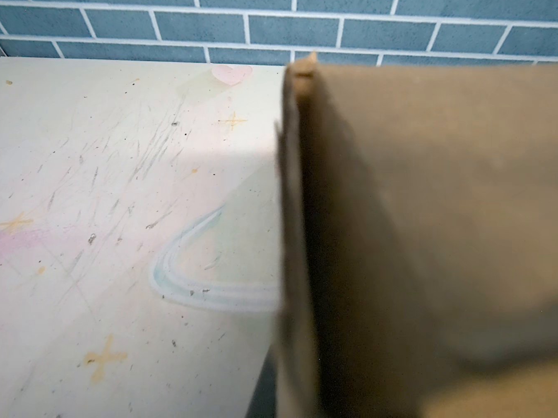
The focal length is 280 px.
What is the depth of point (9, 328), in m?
0.174
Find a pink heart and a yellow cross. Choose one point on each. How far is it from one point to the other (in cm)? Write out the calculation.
Pink heart: at (229, 75), depth ≈ 35.9 cm
Yellow cross: at (108, 357), depth ≈ 16.5 cm
Gap across the image ≈ 23.3 cm
Depth gap = 35.9 − 16.5 = 19.4 cm
Total distance = √(gap across the image² + depth gap²) = √(23.3² + 19.4²) = 30.3 cm
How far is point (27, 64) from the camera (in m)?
0.370
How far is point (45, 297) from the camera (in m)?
0.186
